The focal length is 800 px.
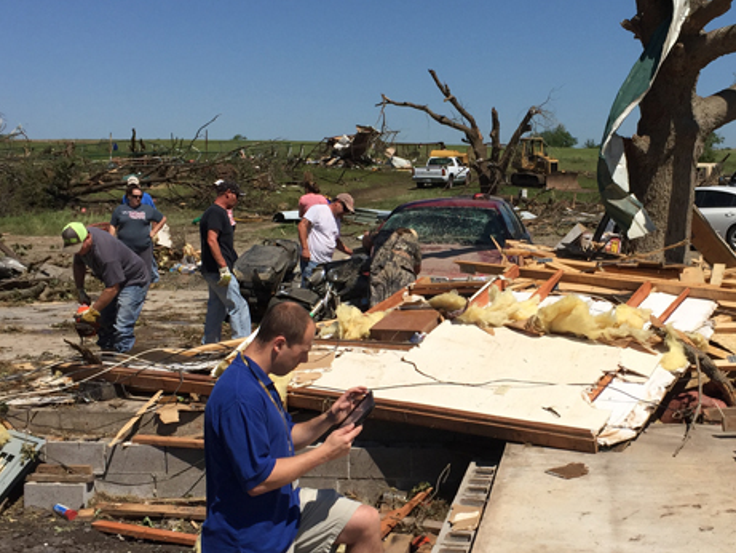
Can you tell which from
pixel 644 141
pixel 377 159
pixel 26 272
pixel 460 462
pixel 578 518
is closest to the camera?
pixel 578 518

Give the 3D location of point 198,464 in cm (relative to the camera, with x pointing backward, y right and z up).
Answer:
(-641, -130, -147)

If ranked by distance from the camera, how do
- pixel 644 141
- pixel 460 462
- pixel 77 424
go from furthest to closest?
pixel 644 141 > pixel 77 424 > pixel 460 462

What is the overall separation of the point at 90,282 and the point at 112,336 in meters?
8.25

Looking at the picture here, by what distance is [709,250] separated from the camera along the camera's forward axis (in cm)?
974

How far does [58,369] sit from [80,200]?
24.3m

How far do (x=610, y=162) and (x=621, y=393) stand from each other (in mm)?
4545

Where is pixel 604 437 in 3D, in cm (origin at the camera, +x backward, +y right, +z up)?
(-487, 149, -101)

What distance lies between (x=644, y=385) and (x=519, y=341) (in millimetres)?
1167

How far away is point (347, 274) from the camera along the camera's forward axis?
9585mm

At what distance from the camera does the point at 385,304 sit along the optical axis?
7.68 meters

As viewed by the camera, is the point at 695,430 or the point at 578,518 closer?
the point at 578,518

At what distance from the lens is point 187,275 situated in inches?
677

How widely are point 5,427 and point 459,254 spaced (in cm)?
516

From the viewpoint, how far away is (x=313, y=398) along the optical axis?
5.90 m

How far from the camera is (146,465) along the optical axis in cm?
646

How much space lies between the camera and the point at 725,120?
950cm

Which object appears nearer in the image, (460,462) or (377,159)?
(460,462)

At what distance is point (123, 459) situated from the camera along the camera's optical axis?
256 inches

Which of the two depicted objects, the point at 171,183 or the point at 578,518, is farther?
the point at 171,183

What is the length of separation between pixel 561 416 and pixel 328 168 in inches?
1446

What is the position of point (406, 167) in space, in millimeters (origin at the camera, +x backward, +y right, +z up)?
(-48429, 2391, 6586)

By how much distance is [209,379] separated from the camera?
664cm
